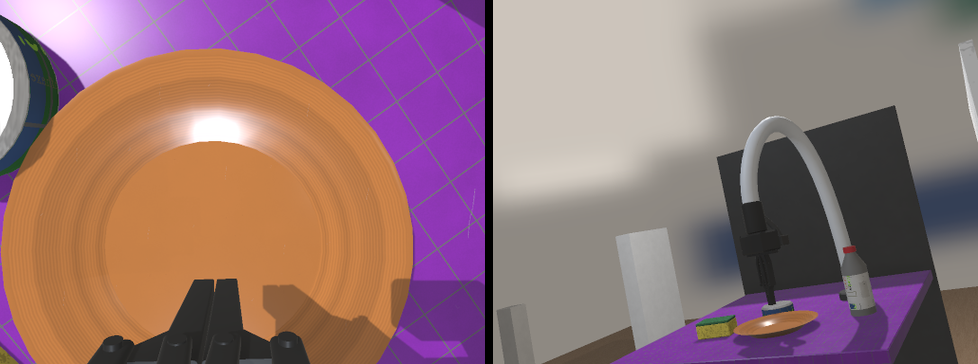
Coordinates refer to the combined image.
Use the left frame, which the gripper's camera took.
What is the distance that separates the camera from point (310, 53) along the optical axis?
0.18 metres

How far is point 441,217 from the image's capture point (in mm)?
194

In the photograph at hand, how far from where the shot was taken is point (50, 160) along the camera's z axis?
167 mm

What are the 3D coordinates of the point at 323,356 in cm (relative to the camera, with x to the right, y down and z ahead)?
(4.3, 9.2, 18.7)

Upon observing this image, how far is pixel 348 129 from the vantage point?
0.557 ft

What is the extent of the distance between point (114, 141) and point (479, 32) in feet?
0.67

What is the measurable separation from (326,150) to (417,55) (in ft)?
0.25

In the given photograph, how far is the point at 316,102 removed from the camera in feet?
0.55

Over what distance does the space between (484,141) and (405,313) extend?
10.7 centimetres

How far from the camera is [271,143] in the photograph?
0.18 meters

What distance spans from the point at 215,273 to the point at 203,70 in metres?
0.11

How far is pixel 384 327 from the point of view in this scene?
0.18 meters

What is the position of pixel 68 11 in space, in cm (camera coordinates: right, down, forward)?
(-9.0, -8.8, 17.6)

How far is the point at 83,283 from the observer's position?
0.598ft

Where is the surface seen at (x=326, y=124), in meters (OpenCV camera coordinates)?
(0.042, -0.029, 0.171)

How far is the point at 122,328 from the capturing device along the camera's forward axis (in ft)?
0.62

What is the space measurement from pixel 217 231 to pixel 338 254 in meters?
0.07
